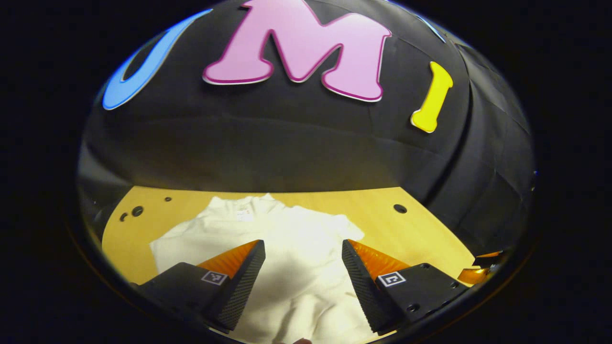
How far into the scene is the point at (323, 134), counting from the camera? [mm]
314 mm.
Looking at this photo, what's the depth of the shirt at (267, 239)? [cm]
28.6 cm.
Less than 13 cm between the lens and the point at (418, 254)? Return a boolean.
False
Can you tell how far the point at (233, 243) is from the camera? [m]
0.260 m.
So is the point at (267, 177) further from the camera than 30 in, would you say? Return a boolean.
False
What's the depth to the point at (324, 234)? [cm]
31.1 cm.
